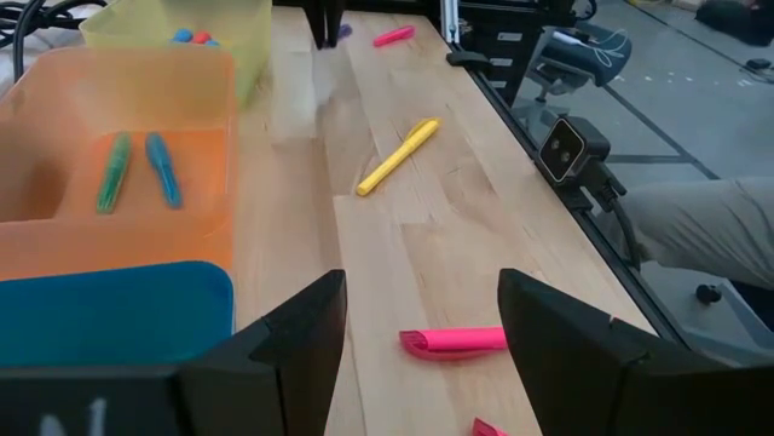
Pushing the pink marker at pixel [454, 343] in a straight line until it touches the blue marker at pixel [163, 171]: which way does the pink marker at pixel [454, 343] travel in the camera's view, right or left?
Left
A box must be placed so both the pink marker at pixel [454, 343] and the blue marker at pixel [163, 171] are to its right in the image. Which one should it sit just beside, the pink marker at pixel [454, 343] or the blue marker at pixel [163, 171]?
The blue marker
